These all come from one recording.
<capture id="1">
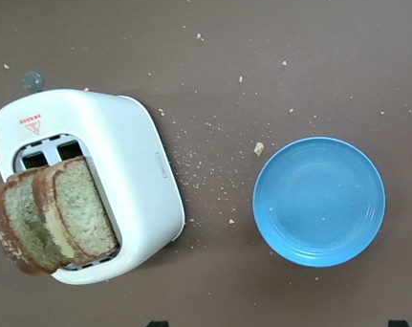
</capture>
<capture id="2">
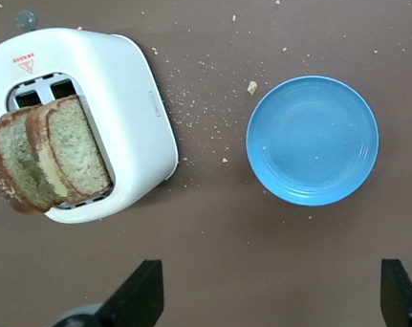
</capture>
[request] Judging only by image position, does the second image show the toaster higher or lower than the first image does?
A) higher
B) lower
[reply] A
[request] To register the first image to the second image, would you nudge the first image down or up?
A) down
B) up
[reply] B
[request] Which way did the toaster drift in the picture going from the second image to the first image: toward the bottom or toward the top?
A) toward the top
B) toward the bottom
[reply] B
